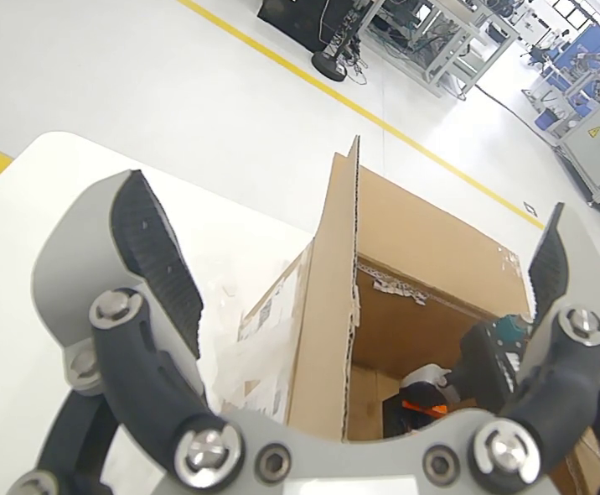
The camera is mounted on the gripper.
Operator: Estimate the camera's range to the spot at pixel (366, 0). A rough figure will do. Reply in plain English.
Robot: Relative to the camera, the spot at pixel (366, 0) sits at a depth of 3.0 metres.
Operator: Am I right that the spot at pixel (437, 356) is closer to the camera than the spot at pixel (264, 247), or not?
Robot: Yes
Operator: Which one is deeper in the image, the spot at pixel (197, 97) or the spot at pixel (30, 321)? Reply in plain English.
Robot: Between the spot at pixel (30, 321) and the spot at pixel (197, 97), the greater distance from the camera belongs to the spot at pixel (197, 97).
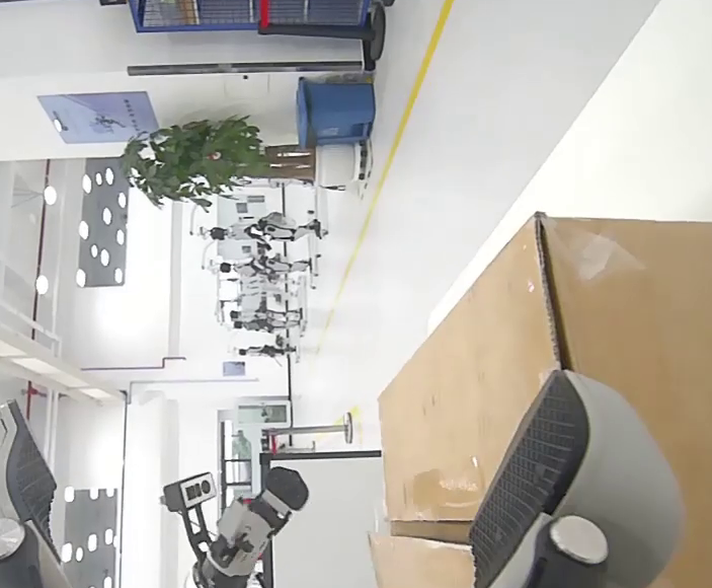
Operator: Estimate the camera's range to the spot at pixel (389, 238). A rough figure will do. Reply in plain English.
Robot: Relative to the camera, the spot at pixel (389, 238) sits at a depth of 3.3 metres.
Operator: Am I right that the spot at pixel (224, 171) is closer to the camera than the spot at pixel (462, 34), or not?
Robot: No
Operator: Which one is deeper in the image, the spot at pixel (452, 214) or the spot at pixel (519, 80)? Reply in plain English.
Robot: Between the spot at pixel (519, 80) and the spot at pixel (452, 214), the greater distance from the camera belongs to the spot at pixel (452, 214).
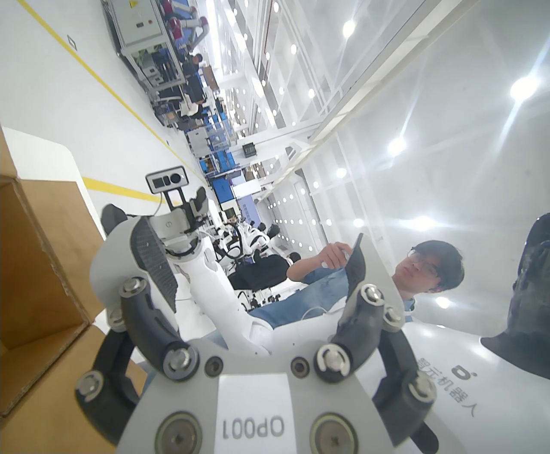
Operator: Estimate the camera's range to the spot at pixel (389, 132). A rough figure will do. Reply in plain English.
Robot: Relative to the camera, the spot at pixel (389, 132) sits at a depth of 4.2 metres.
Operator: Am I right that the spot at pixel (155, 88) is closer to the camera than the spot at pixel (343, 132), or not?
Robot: Yes
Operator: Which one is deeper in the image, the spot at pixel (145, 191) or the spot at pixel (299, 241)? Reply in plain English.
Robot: Between the spot at pixel (299, 241) and the spot at pixel (145, 191), the greater distance from the camera belongs to the spot at pixel (299, 241).
